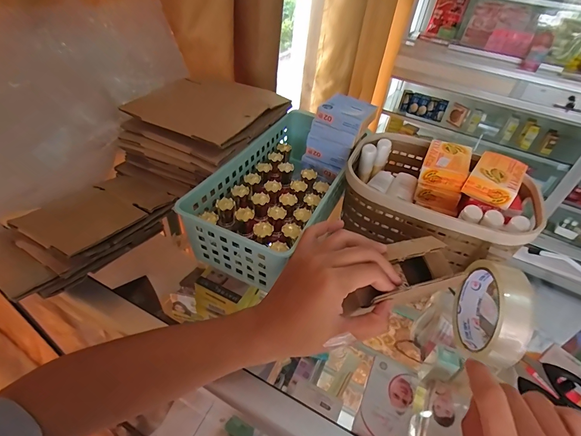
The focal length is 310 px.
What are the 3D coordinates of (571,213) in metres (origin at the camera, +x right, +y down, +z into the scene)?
(1.330, -0.022, 1.483)

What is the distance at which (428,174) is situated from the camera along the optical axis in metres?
0.384

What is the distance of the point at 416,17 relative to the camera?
64.48 inches

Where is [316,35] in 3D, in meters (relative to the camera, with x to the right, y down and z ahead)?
(0.074, -0.524, 0.900)

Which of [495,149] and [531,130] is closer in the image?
[531,130]

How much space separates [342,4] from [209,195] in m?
0.767

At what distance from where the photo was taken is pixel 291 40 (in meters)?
1.136

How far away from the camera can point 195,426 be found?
3.725 ft

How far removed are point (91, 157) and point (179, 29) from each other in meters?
0.282

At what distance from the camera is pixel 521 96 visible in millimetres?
1327

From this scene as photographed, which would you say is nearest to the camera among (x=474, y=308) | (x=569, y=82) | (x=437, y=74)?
(x=474, y=308)

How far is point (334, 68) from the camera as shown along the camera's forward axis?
3.122 ft

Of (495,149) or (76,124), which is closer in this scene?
(76,124)

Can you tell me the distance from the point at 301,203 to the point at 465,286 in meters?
0.203

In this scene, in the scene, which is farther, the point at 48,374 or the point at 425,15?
the point at 425,15

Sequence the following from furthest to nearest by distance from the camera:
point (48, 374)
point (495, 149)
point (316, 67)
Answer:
1. point (495, 149)
2. point (316, 67)
3. point (48, 374)

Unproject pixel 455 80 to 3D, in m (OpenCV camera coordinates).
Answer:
(0.822, -0.683, 1.562)

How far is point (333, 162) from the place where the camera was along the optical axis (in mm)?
441

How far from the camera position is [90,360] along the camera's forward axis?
265 millimetres

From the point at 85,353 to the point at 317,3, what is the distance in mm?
948

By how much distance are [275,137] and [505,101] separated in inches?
54.81

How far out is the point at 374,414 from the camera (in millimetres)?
452

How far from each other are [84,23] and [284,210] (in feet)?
1.401
